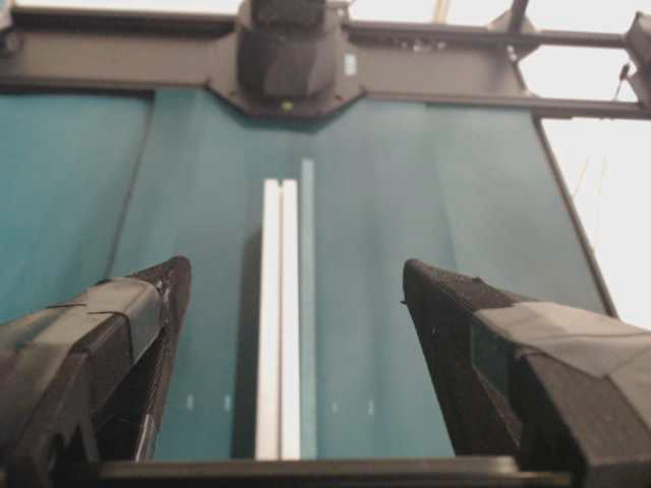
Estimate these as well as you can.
[request] how far the rail @ x=278, y=326 from pixel x=17, y=32
(in m) Round it. Answer in JSON.
[reply] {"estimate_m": 0.63}
[request] Between pixel x=17, y=32 and the rail @ x=278, y=326, which is further from where the shot was taken? Answer in JSON.
[reply] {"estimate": "pixel x=17, y=32"}
[request] Is pixel x=428, y=442 nearer to the point the photo was taken from than pixel x=188, y=256? Answer in JSON.
[reply] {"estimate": true}
[request] Please tell me the depth of pixel x=189, y=204 as seen from the camera. (in m) Round it. Answer in JSON.
[reply] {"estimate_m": 0.69}
[request] depth from camera for pixel x=365, y=448
(in m) Round it. Answer in JSON.
[reply] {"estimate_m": 0.51}
[request] Estimate, in the real 3D scene, the distance from pixel x=521, y=133 to pixel x=189, y=204. (in m) Round it. Answer in JSON.
[reply] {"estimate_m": 0.44}
[request] What's the distance to pixel x=460, y=61 from the camera position? (in m) Round it. Answer in JSON.
[reply] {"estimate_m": 0.95}
